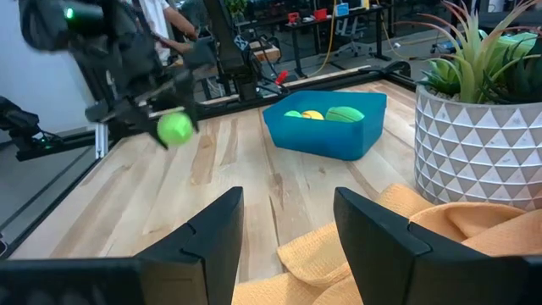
When packing a bag, which of the blue container located at 340,140 or the lime toy located at 175,130 is the bulkier item to fit in?
[1] the lime toy [2] the blue container
2
Claim one says the blue container located at 340,140 is the smaller object; claim two says the lime toy located at 175,130 is the smaller object. Which is right, claim two or claim one?
[1] claim one [2] claim two
2
